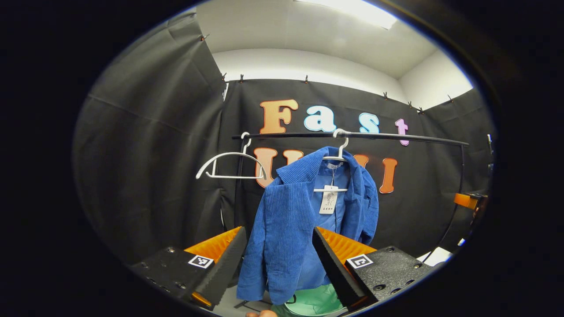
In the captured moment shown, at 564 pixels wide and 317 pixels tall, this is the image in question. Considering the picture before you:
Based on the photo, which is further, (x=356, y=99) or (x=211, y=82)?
(x=356, y=99)

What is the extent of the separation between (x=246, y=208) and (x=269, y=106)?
925 millimetres

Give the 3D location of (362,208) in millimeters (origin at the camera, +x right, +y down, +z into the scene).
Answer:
(241, 164, 350)

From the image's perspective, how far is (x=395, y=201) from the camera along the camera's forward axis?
2.894ft

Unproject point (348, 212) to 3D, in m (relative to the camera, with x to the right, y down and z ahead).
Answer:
(0.199, 0.177, 0.360)

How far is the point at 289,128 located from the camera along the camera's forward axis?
99.6cm

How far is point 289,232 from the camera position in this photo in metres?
0.259

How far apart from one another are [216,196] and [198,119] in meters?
0.608

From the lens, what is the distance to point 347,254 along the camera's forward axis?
0.077 metres

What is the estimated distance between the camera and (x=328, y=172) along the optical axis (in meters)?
0.388

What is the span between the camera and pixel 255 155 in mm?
980

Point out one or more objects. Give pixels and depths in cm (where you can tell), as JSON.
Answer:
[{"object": "white hanger", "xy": [340, 152]}, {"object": "black rail", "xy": [396, 137], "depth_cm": 30.2}]

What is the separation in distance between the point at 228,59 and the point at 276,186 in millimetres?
2199

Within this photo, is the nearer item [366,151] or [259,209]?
[259,209]

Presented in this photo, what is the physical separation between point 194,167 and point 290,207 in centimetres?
70.5

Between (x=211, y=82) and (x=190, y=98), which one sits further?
(x=211, y=82)

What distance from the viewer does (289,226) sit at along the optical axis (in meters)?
0.262

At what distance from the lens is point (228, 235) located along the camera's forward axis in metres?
0.116
